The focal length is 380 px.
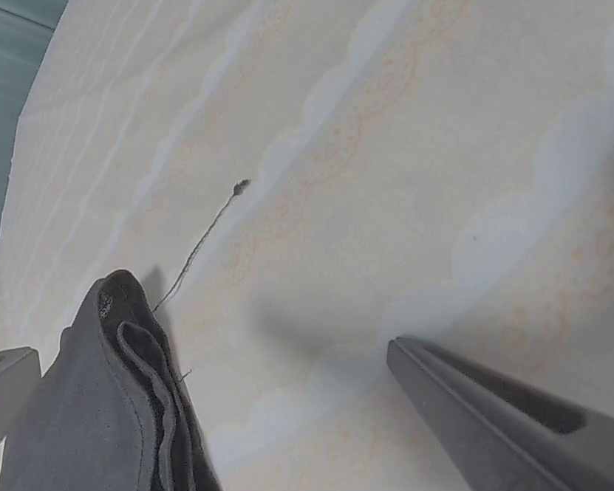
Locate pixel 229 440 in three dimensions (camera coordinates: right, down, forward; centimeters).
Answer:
(-2.5, 7.2, 13.6)

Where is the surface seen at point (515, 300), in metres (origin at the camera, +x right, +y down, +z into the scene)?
(0.047, 0.013, 0.086)

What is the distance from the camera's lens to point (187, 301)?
0.552 feet

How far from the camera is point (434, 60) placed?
10.5cm

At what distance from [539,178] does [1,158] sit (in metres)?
2.01

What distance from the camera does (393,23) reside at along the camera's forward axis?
0.11 m

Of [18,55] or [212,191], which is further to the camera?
[18,55]

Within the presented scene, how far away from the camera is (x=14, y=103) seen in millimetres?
1251

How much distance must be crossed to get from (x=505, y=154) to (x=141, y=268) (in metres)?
0.18

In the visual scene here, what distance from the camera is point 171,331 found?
0.17 meters

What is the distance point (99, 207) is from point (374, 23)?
0.791 ft

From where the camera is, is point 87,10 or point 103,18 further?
point 87,10

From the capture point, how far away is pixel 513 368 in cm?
8.4

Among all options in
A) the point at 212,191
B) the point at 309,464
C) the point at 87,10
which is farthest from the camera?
the point at 87,10

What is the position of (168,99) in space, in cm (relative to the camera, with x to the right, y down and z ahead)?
(-8.3, -8.9, 21.3)

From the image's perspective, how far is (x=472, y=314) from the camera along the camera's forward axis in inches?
3.64

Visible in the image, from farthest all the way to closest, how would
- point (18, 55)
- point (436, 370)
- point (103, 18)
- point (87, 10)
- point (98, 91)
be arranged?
1. point (18, 55)
2. point (87, 10)
3. point (103, 18)
4. point (98, 91)
5. point (436, 370)

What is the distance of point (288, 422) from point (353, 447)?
0.079ft

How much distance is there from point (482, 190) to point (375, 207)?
3.0cm

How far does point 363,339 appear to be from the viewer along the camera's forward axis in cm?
11.0

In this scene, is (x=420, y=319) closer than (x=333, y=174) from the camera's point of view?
Yes

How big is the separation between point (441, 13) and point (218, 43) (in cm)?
12.8

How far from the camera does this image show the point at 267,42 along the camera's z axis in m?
0.16
